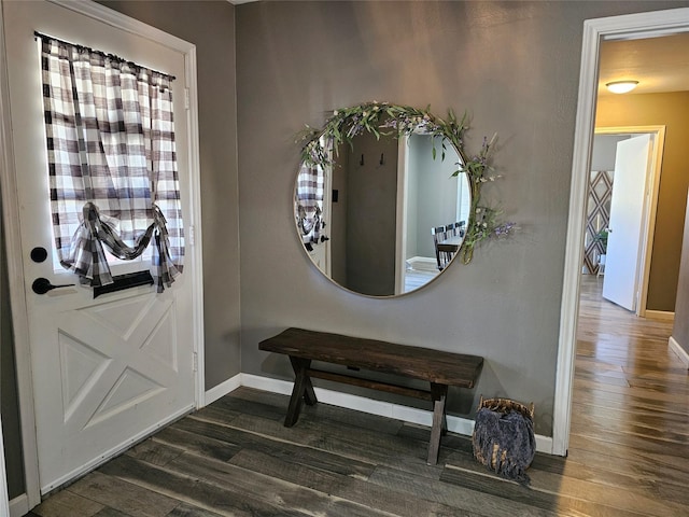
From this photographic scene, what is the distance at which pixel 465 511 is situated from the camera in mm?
2029

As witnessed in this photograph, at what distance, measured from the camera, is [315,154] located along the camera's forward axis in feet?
9.32

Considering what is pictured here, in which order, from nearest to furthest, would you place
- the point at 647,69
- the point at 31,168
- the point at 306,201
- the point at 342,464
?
the point at 31,168 → the point at 342,464 → the point at 306,201 → the point at 647,69

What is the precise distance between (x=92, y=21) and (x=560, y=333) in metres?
2.68

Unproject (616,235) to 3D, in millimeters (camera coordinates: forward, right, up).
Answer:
(5977, 3440, 293)

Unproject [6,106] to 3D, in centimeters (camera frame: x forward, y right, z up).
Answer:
(182, -130, 59)

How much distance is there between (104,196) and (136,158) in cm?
26

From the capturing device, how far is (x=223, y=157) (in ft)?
9.80

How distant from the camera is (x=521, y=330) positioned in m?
2.49

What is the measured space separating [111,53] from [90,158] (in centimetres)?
53

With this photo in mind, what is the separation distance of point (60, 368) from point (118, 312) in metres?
0.37

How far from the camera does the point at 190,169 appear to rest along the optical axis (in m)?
2.72

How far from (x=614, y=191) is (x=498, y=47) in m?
4.68

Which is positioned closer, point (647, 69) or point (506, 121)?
point (506, 121)

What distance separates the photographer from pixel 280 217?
9.96 feet

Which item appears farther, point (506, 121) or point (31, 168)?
point (506, 121)

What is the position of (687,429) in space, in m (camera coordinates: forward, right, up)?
(2.79, 2.02, -1.01)

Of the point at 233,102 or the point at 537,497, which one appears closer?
the point at 537,497

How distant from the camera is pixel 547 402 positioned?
2.48m

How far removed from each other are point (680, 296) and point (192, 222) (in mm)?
4164

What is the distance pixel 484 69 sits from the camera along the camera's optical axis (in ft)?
7.89

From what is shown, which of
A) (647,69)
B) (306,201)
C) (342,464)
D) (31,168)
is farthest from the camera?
(647,69)

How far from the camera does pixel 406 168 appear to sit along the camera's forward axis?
2648mm
